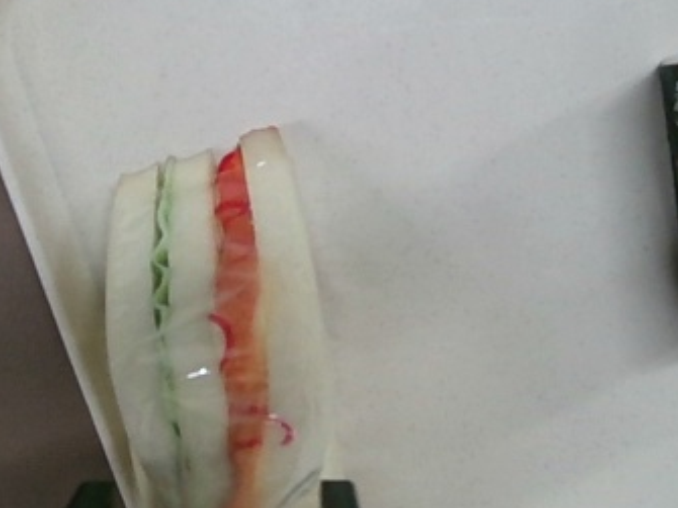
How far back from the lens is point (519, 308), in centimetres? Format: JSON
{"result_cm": 22.9}
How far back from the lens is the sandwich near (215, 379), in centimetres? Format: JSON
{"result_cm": 15.6}
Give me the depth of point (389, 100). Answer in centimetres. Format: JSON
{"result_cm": 21.8}
